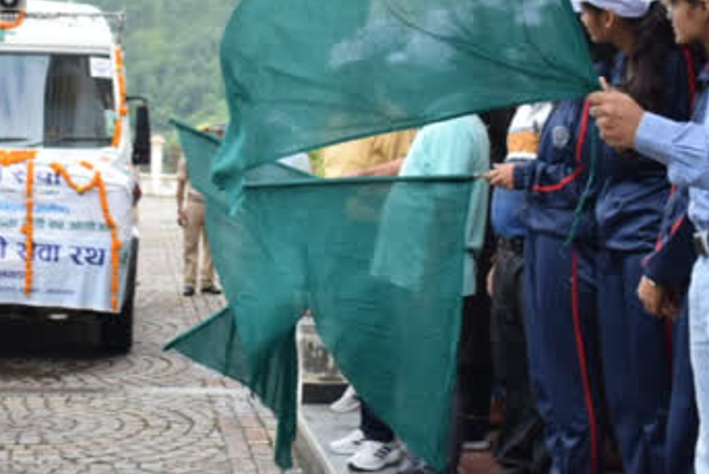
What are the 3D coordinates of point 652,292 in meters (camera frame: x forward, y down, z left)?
(3.88, 0.16, -0.84)

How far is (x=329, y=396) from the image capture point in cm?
747

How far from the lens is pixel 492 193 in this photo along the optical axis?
18.5ft

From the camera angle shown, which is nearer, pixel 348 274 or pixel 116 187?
pixel 348 274

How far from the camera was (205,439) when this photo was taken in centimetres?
761

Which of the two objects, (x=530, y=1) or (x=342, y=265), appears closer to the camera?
(x=530, y=1)

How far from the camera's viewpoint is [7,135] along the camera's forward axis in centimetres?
1031

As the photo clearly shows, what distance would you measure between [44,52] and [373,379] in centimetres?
708

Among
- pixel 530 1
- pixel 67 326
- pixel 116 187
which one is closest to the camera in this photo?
pixel 530 1

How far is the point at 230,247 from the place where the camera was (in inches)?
182

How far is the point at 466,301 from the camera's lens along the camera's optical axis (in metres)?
5.67

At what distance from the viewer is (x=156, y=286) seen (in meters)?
15.9

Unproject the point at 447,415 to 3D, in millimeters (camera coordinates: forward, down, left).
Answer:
(4299, 561, -293)

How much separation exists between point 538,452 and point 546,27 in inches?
89.1

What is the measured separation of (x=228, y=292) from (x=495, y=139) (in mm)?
1895

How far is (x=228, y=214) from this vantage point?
4616mm

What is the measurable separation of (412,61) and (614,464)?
2.96m

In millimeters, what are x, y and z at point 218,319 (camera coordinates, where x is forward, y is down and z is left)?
(5055, 309, 511)

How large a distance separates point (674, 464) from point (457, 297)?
32.8 inches

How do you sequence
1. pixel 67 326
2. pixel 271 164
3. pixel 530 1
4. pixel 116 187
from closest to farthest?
pixel 530 1, pixel 271 164, pixel 116 187, pixel 67 326

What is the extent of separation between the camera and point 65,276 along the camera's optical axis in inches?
384

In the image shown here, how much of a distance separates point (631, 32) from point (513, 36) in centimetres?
101
